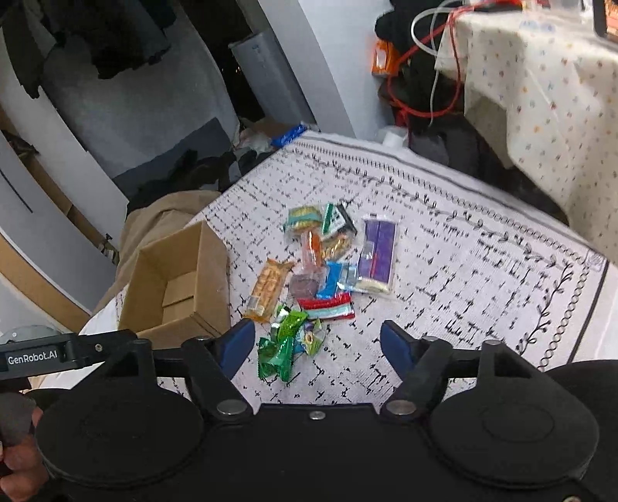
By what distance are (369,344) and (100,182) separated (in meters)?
1.977

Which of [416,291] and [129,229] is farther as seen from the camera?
[129,229]

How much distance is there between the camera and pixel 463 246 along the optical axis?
0.347 m

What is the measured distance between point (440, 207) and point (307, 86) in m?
0.877

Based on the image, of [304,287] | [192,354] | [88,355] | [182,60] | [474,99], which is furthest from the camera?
[182,60]

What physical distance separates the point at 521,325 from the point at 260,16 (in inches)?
87.65

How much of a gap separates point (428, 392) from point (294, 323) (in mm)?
288

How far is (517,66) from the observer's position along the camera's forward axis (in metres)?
0.218

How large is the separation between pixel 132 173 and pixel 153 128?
342mm

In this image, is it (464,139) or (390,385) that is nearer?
(390,385)

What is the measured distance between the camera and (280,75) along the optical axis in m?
1.272

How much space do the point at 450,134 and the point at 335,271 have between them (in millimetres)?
706

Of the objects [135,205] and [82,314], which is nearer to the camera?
[82,314]

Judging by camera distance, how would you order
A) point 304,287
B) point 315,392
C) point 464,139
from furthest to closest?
point 464,139, point 304,287, point 315,392

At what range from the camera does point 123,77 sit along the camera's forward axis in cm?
132.2

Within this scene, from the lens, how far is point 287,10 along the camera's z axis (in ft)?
2.336

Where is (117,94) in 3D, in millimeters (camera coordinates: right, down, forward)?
(-1332, -1062, 1360)

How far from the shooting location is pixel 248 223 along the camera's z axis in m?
0.563

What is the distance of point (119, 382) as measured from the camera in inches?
2.15

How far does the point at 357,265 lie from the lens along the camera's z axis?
1.187 ft

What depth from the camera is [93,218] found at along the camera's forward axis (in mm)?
1547

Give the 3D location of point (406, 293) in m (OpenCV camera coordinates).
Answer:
(0.109, 0.049, 0.339)

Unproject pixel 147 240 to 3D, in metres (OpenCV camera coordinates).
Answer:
(-0.534, -0.038, 0.797)
